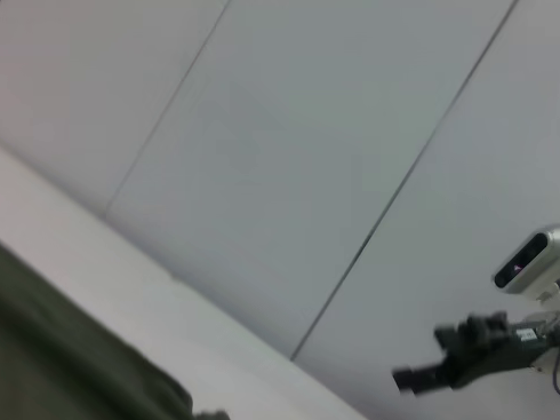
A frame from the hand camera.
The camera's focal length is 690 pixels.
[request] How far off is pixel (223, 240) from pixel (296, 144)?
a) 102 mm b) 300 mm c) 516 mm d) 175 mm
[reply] d) 175 mm
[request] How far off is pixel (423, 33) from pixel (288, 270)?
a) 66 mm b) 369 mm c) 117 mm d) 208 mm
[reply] b) 369 mm
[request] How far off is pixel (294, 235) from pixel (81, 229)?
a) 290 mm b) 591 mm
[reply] a) 290 mm
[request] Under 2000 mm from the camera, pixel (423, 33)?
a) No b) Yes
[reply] b) Yes
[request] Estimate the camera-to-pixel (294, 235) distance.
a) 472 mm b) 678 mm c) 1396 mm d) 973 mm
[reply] d) 973 mm
